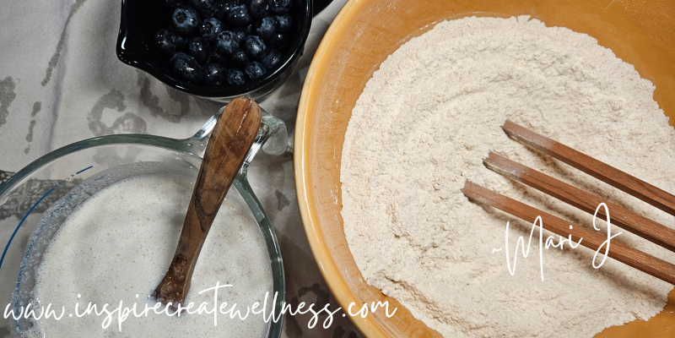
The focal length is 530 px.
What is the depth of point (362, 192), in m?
0.327
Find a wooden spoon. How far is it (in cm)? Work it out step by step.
Location: (210, 192)
Edges: (166, 303), (247, 99)
Size in pixels = √((247 - 166)² + (303 - 99)²) = 219 px
Physical size ≈ 11.6 cm
Distance from the camera = focal length · physical size / size in pixels = 530 · 11.6 / 219 = 28.1 cm
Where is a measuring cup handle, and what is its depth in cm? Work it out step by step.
Location: (263, 140)
Edges: (188, 139), (292, 138)
Size in pixels = √((292 - 188)² + (139 - 138)²) = 104 px
Physical size ≈ 6.0 cm
Distance from the camera = focal length · physical size / size in pixels = 530 · 6.0 / 104 = 30.6 cm
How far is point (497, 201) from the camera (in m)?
0.324
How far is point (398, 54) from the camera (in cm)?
33.9
